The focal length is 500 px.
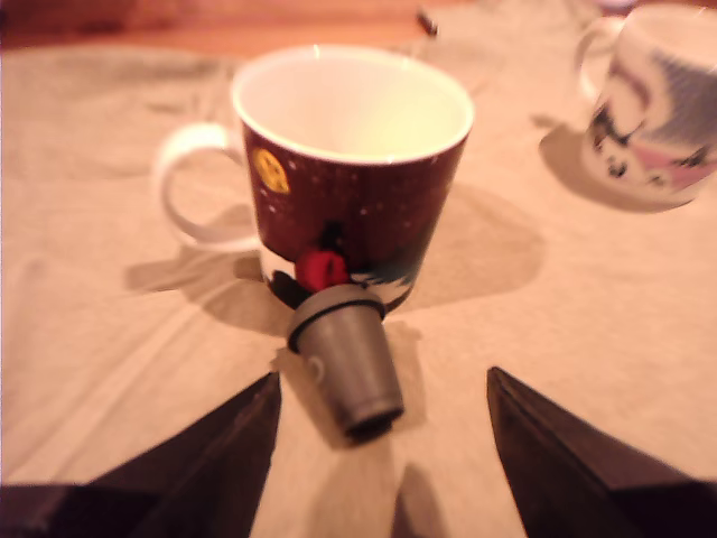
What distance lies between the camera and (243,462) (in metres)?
0.10

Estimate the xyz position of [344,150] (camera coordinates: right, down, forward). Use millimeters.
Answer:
(-8, -54, 221)

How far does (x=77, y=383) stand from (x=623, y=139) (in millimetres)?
277

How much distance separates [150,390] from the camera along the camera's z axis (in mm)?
167

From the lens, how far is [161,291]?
0.651 feet

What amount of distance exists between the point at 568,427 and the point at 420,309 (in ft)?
0.38

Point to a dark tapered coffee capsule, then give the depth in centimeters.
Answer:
(350,364), 15.7 centimeters

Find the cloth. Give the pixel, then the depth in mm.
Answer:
(583,325), 210 mm

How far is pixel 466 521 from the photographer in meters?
0.15

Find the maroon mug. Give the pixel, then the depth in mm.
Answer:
(353, 168), 147 mm

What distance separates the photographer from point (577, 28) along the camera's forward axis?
469 mm

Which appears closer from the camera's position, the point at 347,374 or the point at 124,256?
the point at 347,374

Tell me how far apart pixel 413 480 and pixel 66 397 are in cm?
11.3

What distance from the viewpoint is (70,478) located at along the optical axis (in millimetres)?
145

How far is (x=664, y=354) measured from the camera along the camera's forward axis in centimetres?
20.3

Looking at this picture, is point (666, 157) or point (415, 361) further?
point (666, 157)

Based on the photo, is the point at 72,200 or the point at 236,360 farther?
the point at 72,200

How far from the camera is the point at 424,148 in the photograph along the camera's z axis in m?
0.20

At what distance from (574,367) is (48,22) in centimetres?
44.6

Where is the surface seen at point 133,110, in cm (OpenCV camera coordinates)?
(-13.4, -9.6, 29.9)
